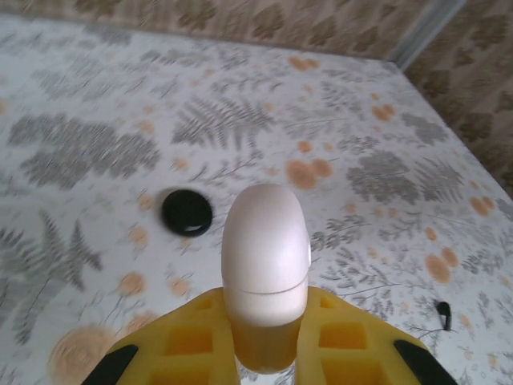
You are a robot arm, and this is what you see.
width across the lid near (266,242):
2.0 centimeters
the lid near (266,242) distance to camera:
6.6 centimeters
